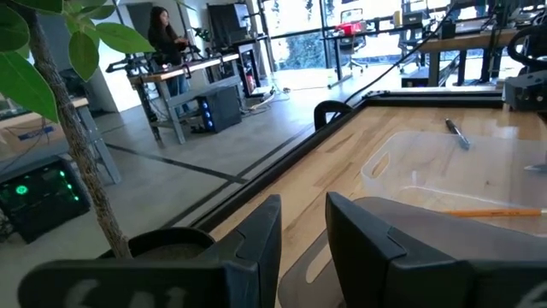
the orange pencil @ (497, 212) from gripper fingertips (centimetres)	32.8
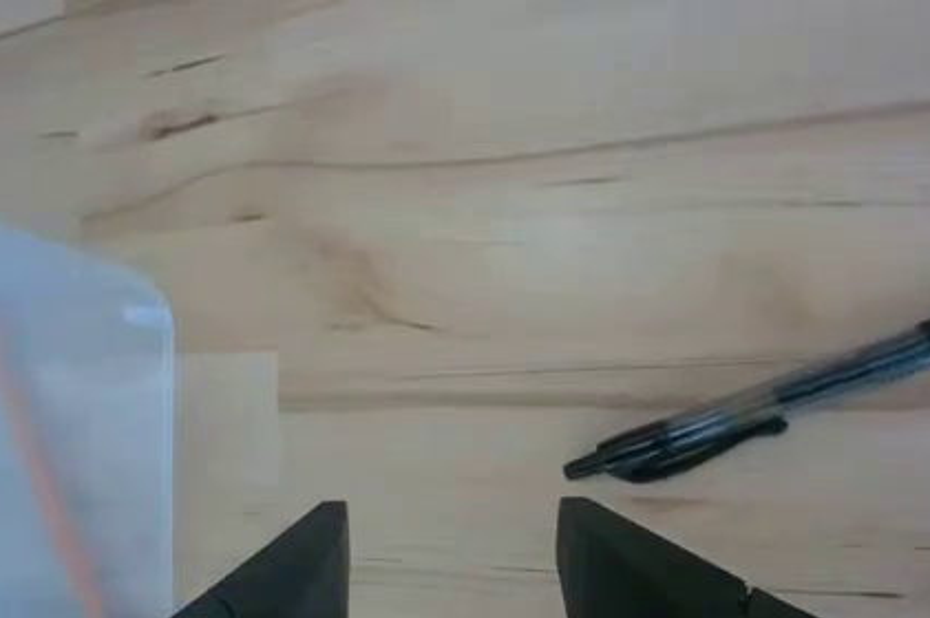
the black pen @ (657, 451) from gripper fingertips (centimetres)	10.3
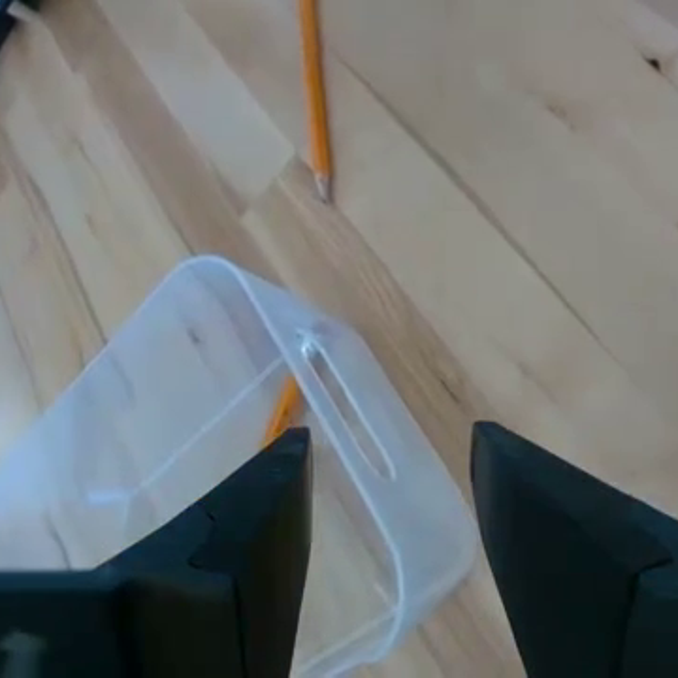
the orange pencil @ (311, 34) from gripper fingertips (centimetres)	25.6
